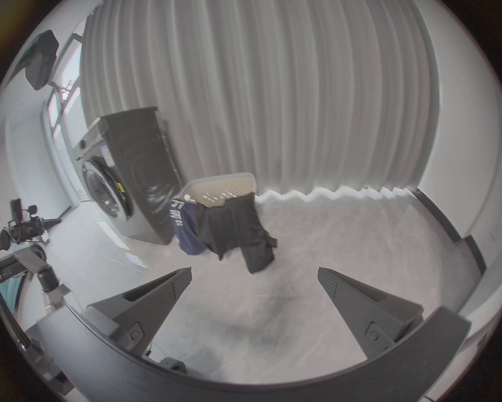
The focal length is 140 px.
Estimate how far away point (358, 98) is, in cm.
60.1
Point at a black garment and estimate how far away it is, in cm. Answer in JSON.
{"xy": [229, 226], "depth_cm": 57.6}
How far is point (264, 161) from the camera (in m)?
0.963
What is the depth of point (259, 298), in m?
0.521
